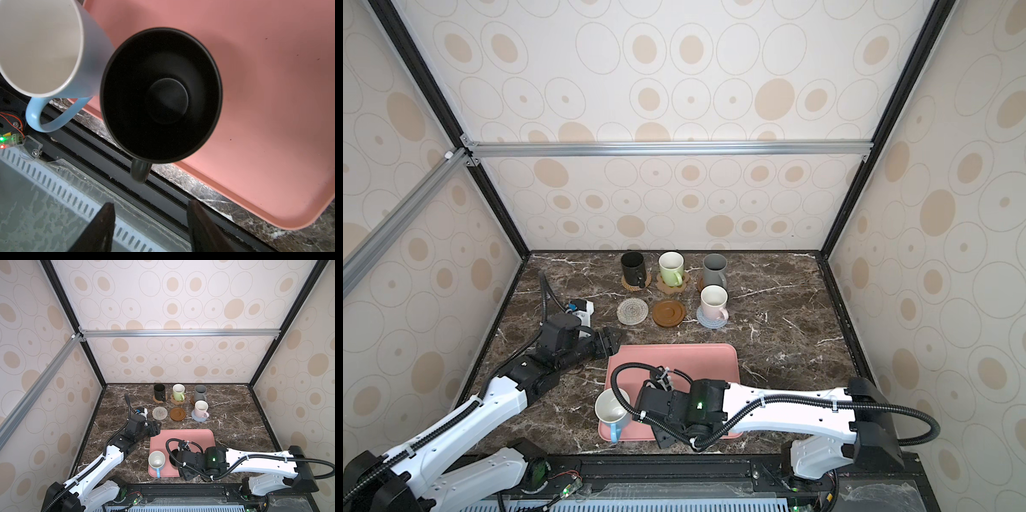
Operator: How far is the black cup at pixel (161, 95) located from the surface at (215, 185)? A rough figure will do.
Robot: From the black cup at pixel (161, 95) to the surface at (215, 185) it is 13 cm.
Operator: Distance from the surface at (108, 10) to the surface at (235, 218)? A rough figure will do.
Robot: The straight-line distance between the surface at (235, 218) and the surface at (108, 10) is 33 cm.
Operator: I need to know which is nearer the camera, the black cup at pixel (161, 95) or the surface at (173, 238).
Robot: Comparing the black cup at pixel (161, 95) and the surface at (173, 238), the smaller distance from the camera belongs to the black cup at pixel (161, 95).
Operator: What's the z-distance of the surface at (234, 195) from the camera? A rough figure will do.
Robot: From the lens, the surface at (234, 195) is about 21 cm away.
Operator: How far is the surface at (225, 144) from where the picture was taken? A rough figure will do.
Robot: From the viewpoint of this photo, the surface at (225, 144) is 21 cm away.
